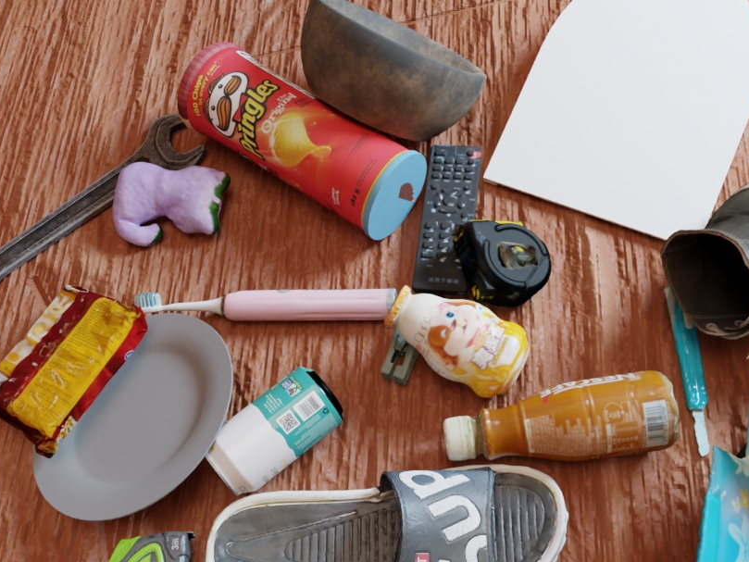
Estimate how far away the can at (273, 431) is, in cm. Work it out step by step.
Edge pixels: (218, 474), (328, 387)
Physical size parallel to the image plane ≈ 10.7 cm
Apparent size = √((328 - 218)² + (474 - 387)²) = 140 px
Focal length ≈ 850 px
Depth = focal length × physical size / apparent size = 850 × 10.7 / 140 = 65.0 cm
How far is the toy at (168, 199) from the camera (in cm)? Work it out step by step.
Edge pixels: (112, 204), (222, 204)
Physical size parallel to the image plane ≈ 9.7 cm
Apparent size = 222 - 112 = 110 px
Depth = focal length × physical size / apparent size = 850 × 9.7 / 110 = 75.0 cm
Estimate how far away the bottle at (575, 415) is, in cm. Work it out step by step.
Edge pixels: (443, 440), (678, 404)
Physical size parallel to the image plane ≈ 17.5 cm
Apparent size = √((678 - 443)² + (440 - 404)²) = 238 px
Depth = focal length × physical size / apparent size = 850 × 17.5 / 238 = 62.5 cm
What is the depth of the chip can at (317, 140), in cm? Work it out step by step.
Edge pixels: (186, 68), (413, 208)
Physical size parallel to the image plane ≈ 23.1 cm
Apparent size = √((413 - 186)² + (208 - 68)²) = 267 px
Depth = focal length × physical size / apparent size = 850 × 23.1 / 267 = 73.5 cm
